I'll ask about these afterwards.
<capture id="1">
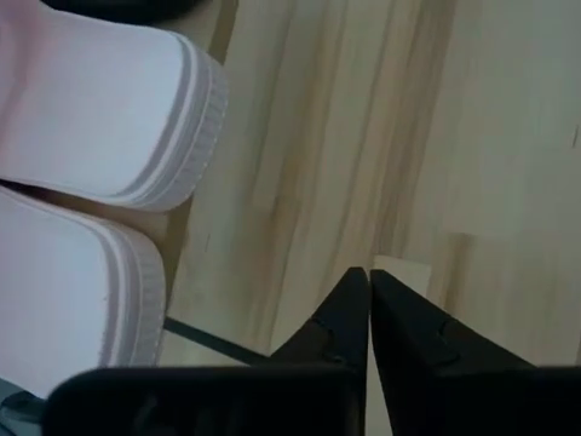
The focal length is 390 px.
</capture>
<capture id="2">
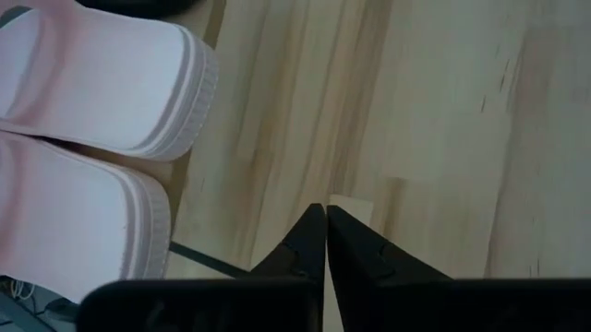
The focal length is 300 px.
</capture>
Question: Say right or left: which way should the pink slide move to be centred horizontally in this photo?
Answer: Right.

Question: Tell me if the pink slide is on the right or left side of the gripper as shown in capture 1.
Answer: Left.

